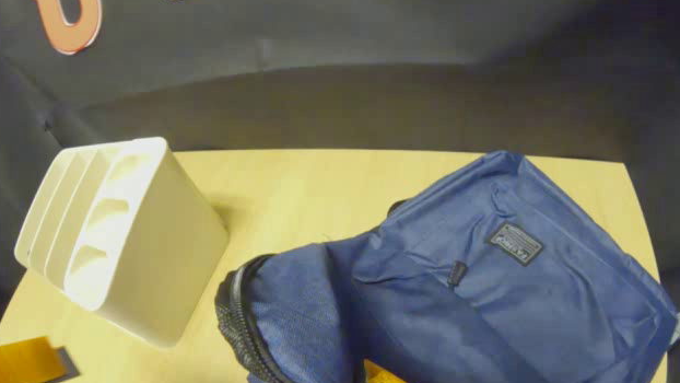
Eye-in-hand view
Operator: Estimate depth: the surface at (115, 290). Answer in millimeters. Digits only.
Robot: 310
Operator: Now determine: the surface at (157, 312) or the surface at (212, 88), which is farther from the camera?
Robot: surface at (212, 88)
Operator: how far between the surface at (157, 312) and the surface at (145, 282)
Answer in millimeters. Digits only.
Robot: 52
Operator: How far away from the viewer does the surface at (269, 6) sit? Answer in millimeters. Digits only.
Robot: 416
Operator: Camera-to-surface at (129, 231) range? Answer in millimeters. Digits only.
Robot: 334
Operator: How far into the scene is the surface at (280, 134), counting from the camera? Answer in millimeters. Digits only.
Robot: 621
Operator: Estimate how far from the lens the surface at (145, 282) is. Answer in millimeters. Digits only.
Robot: 357
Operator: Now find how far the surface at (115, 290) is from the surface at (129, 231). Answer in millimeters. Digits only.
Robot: 73
